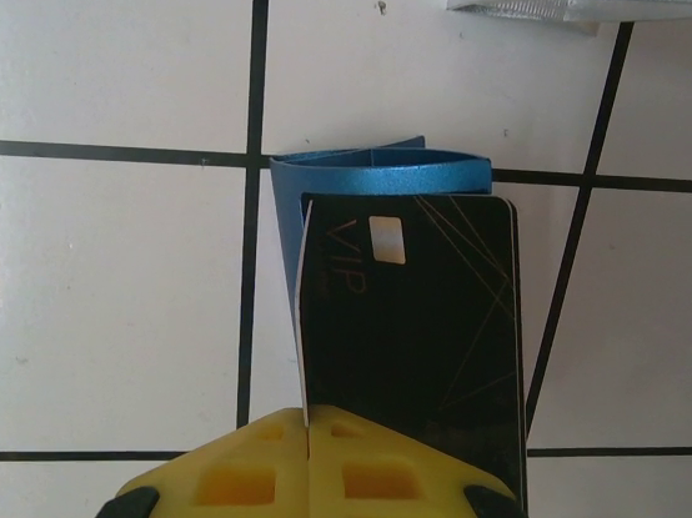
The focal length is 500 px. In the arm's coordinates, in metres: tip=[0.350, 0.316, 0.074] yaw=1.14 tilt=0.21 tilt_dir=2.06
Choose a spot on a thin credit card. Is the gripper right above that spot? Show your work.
Thin credit card: pixel (409, 305)
Spot straight below the gripper: (277, 307)
Gap right in the image: about 0.023 m
Gap up in the image: about 0.018 m
Image right, in the arm's axes = (cos(yaw), sin(yaw)) = (cos(1.14), sin(1.14)) = (0.418, 0.909)
Image up, in the arm's axes = (-sin(yaw), cos(yaw)) = (-0.909, 0.418)
Move = gap right * image right + gap up * image up = 0.023 * (0.418, 0.909) + 0.018 * (-0.909, 0.418) = (-0.007, 0.028) m
Target = tip + move = (0.350, 0.316) + (-0.007, 0.028) = (0.343, 0.344) m
Distance to move = sqrt((-0.007)^2 + 0.028^2) = 0.029 m
Lined up (within 0.02 m)? 0.029 >= 0.02, so no
